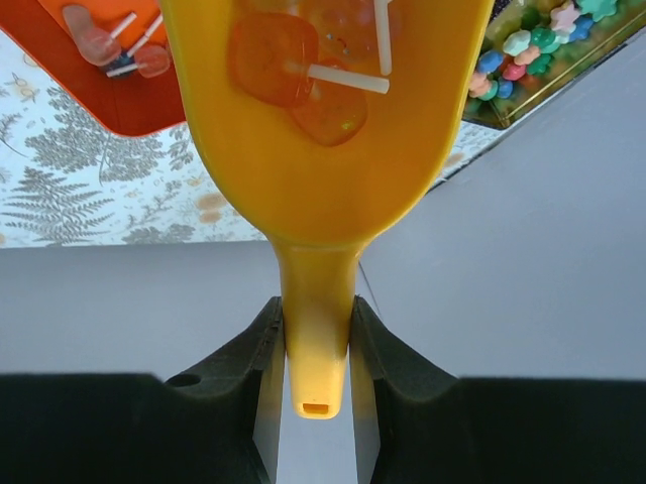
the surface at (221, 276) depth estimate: 62.5 centimeters.
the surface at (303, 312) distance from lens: 11.6 centimeters.
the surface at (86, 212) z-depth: 42.3 centimeters.
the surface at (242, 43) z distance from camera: 7.7 centimeters.
